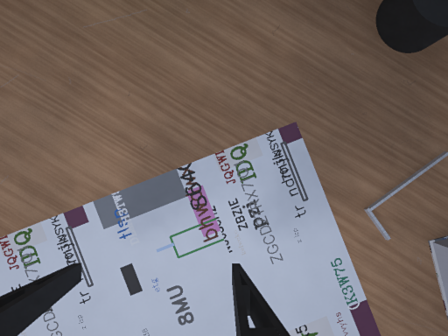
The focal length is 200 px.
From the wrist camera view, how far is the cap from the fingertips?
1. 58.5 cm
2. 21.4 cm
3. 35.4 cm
2
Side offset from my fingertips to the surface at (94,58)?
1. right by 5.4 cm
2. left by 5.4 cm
2
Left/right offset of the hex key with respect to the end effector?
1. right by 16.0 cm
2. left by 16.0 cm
1
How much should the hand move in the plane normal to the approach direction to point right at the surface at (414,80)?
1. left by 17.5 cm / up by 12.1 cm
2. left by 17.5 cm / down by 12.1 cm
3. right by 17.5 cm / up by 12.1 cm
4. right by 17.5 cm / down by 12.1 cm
3
